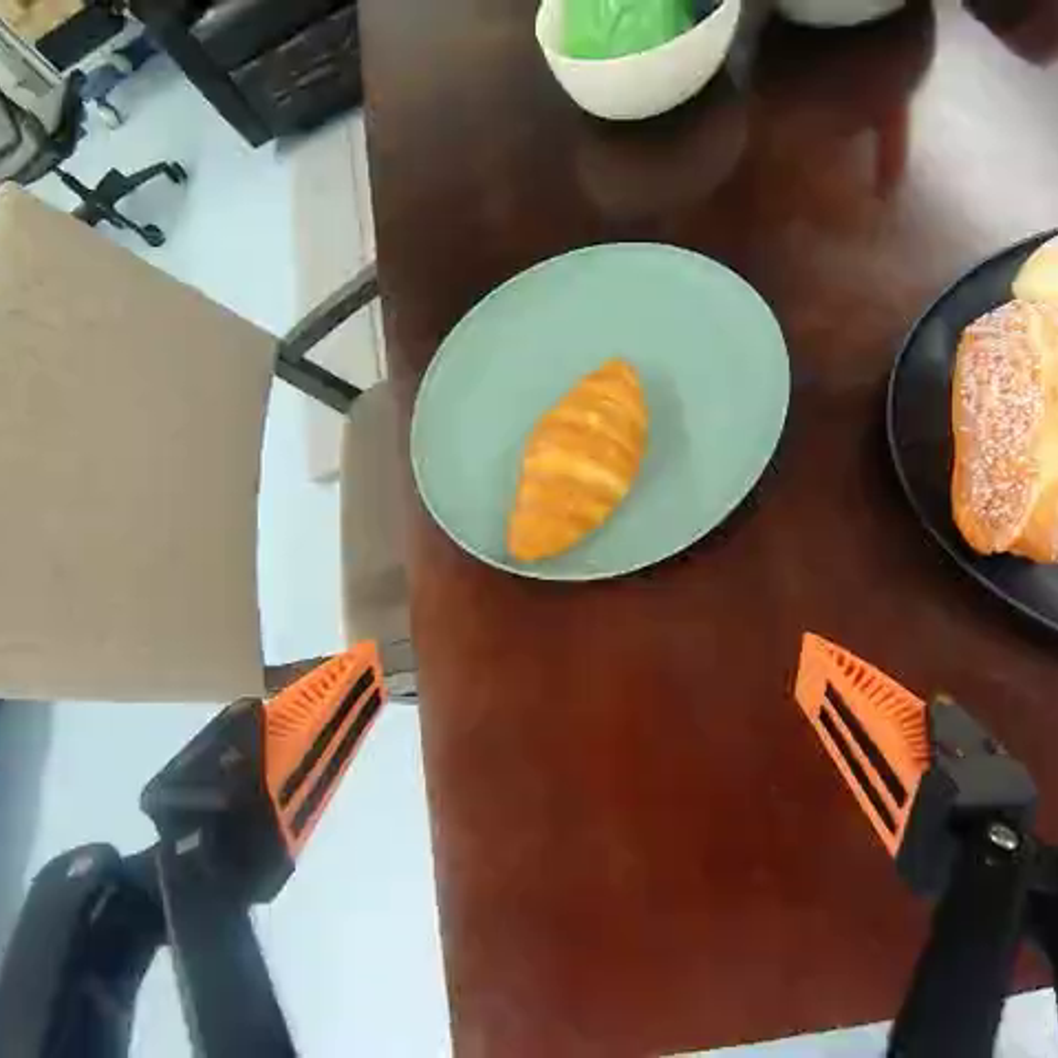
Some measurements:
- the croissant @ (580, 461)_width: 66 mm
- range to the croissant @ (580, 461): 305 mm
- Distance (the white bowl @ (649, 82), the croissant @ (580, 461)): 328 mm
